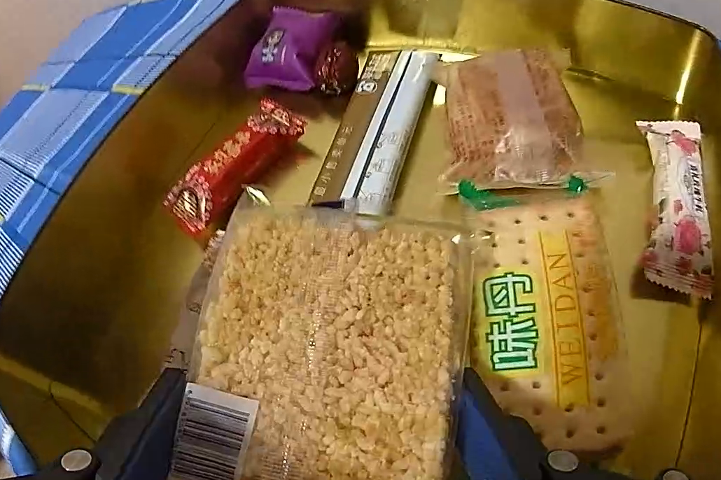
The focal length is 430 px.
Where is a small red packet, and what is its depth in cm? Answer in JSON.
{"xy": [215, 180], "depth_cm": 20.2}
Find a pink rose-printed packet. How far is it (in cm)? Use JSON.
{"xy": [678, 252], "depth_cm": 11.5}
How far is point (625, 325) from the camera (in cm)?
12.8
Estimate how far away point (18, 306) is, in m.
0.168
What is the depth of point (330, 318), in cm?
11.5
